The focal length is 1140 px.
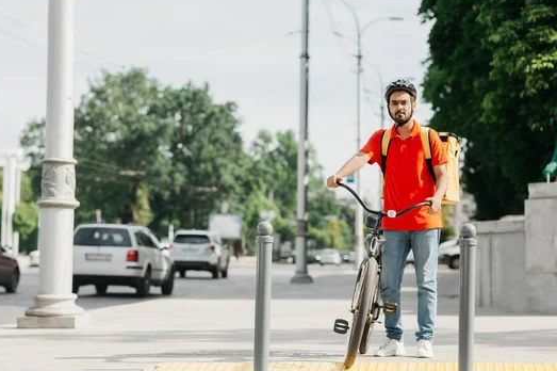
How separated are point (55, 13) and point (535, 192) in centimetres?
698

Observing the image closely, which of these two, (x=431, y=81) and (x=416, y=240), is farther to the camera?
(x=431, y=81)

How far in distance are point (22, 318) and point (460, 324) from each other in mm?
6377

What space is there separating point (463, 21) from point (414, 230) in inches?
683

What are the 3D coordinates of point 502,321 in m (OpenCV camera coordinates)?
(2.62, 1.59, 13.32)

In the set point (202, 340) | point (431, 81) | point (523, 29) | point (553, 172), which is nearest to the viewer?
point (202, 340)

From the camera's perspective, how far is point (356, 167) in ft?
26.8

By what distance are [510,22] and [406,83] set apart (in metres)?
14.3

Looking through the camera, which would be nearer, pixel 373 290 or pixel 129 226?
pixel 373 290

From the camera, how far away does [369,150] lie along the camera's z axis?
846 cm

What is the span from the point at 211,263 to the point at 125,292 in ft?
37.3

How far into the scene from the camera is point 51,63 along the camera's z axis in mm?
12058

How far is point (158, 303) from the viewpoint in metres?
19.1

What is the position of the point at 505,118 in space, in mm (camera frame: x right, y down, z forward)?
(4716, -1384, 23628)

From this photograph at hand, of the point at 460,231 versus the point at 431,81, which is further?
the point at 431,81

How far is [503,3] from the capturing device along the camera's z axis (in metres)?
23.0

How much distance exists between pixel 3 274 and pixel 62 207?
12.8 metres

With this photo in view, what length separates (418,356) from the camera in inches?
333

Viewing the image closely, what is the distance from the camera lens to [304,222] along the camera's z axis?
102ft

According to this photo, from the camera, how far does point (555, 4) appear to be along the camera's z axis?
22.2 meters

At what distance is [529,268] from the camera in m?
15.5

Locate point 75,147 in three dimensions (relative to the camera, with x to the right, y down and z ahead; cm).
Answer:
(-1398, -260, 7837)

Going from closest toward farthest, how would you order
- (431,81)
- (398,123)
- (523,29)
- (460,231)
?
1. (460,231)
2. (398,123)
3. (523,29)
4. (431,81)
